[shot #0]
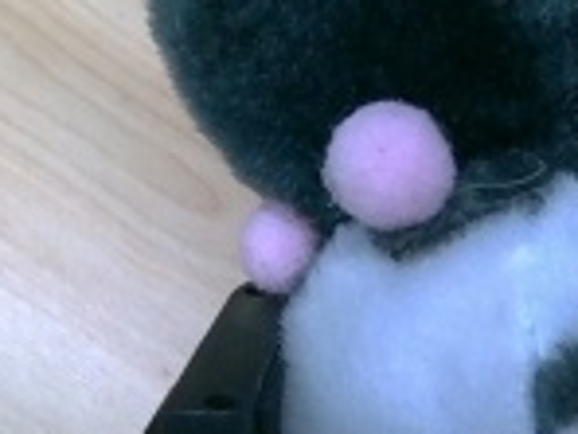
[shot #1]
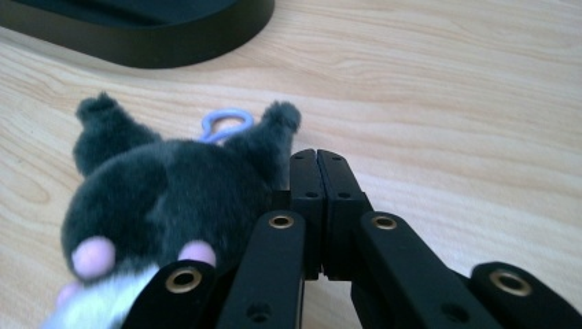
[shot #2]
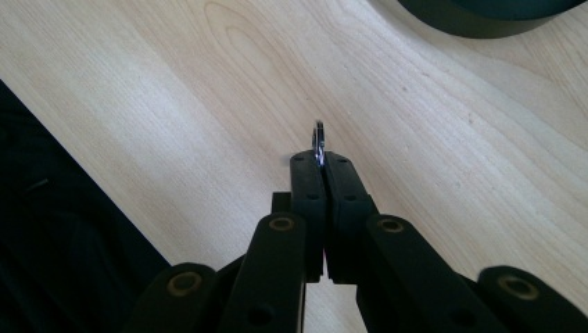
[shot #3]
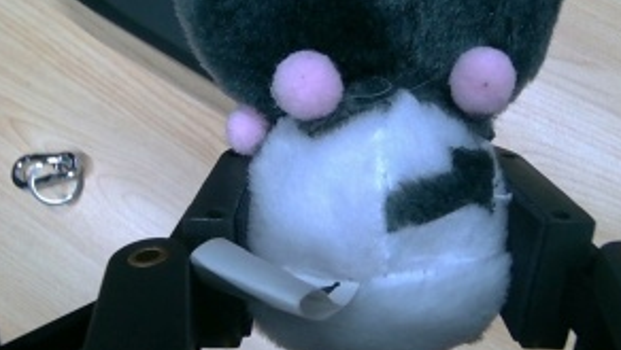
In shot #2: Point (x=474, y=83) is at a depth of 19.2 centimetres.
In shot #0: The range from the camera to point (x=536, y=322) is 6.9 centimetres.
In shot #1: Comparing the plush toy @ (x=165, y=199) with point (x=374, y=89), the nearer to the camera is the plush toy @ (x=165, y=199).
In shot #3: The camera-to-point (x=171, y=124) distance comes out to 30.6 centimetres.
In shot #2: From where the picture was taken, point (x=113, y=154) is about 20.4 centimetres away.
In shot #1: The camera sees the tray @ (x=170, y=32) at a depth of 17.7 centimetres.
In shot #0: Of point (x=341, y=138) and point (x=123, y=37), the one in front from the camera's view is point (x=341, y=138).
